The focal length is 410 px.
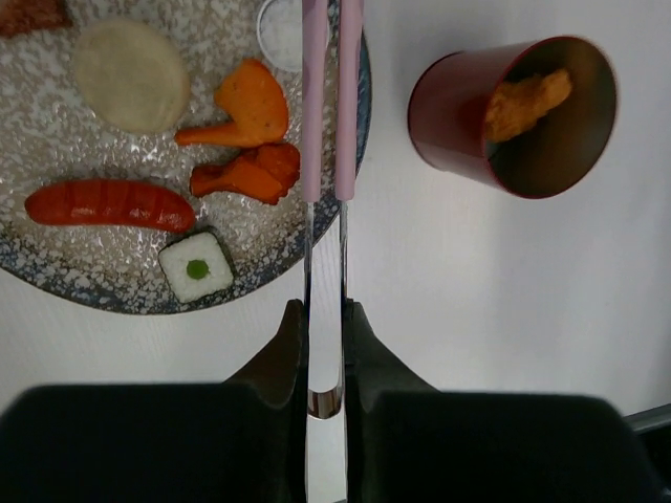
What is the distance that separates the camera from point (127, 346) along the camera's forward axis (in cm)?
31.1

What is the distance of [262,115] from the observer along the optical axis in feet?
0.799

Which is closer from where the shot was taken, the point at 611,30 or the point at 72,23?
the point at 72,23

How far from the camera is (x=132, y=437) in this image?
0.031 m

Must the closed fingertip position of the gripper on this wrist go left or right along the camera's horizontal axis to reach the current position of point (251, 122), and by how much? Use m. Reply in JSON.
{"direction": "left", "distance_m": 0.050}

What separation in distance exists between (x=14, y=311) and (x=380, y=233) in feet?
0.885

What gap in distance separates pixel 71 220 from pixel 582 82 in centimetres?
31.0

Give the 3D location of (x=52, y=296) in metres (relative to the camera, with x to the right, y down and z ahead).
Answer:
(-0.200, 0.029, 0.284)

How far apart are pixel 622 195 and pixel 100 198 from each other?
42.2 centimetres

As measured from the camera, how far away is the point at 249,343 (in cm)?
33.4

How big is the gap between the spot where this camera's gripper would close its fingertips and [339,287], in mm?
186

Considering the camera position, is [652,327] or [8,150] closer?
[8,150]

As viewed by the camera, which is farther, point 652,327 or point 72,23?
point 652,327

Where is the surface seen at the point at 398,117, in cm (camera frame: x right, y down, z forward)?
(4.5, -10.0, 29.6)

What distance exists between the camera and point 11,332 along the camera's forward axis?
0.287 meters

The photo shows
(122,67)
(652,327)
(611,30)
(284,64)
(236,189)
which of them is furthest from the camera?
(652,327)

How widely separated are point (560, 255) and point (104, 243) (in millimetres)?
379

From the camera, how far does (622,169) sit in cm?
35.9

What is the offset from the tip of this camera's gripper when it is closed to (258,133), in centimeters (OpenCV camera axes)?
(-4.6, -9.3, 9.8)

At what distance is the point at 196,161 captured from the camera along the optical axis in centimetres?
26.8

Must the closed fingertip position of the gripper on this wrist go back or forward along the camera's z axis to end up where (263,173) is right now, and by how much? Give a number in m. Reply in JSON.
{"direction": "forward", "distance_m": 0.105}

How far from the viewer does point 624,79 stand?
0.328m

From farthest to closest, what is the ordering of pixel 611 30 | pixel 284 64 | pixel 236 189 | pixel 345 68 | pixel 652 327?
pixel 652 327, pixel 611 30, pixel 236 189, pixel 284 64, pixel 345 68

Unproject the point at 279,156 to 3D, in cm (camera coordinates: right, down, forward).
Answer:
(-3.6, -6.2, 25.5)

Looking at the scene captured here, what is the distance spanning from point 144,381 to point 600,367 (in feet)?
1.526

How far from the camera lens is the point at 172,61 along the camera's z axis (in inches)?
8.27

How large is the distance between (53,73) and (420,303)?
0.306 meters
